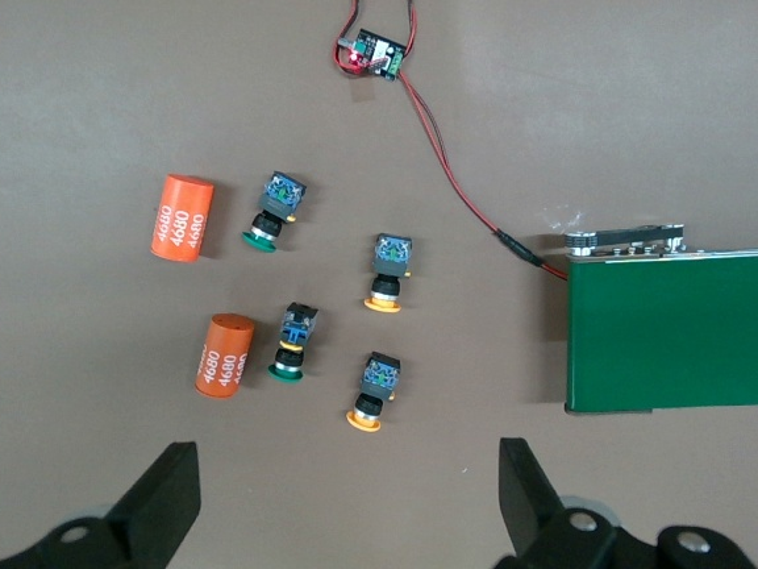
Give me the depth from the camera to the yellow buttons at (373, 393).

Close to 540 mm.

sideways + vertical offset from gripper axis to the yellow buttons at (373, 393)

Shift 2 mm left and 113 mm down.

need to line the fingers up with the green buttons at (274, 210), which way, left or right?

For the green buttons at (274, 210), it's left.

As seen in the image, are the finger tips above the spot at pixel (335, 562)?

Yes.

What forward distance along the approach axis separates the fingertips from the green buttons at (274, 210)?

The green buttons at (274, 210): 353 mm.

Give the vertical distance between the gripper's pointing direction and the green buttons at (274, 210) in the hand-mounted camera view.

Target offset 80 mm up.

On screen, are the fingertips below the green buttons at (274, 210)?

Yes.

